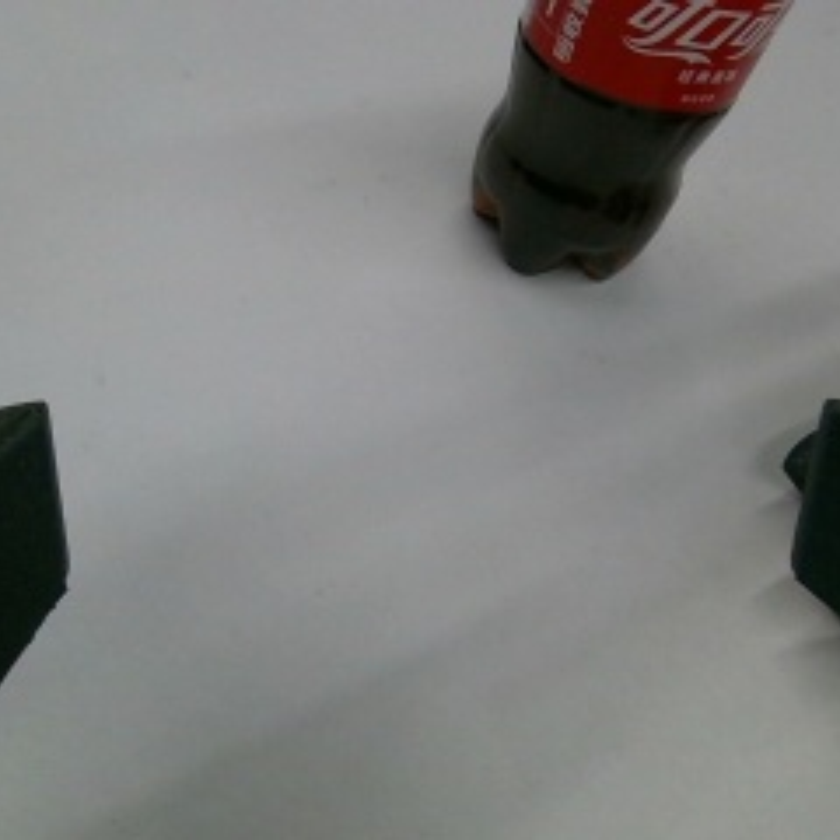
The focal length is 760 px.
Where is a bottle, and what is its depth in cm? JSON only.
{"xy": [631, 68], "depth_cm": 18.0}
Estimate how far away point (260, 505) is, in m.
0.182
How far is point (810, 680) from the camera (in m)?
0.180
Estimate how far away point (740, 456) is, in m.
0.215
